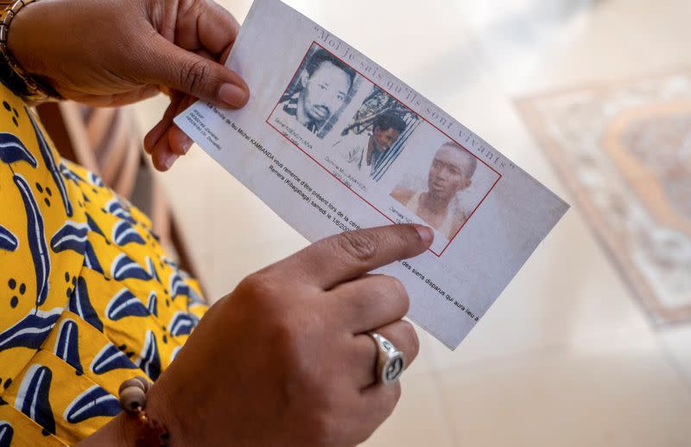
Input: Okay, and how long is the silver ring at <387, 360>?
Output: Looks like 2.5 cm.
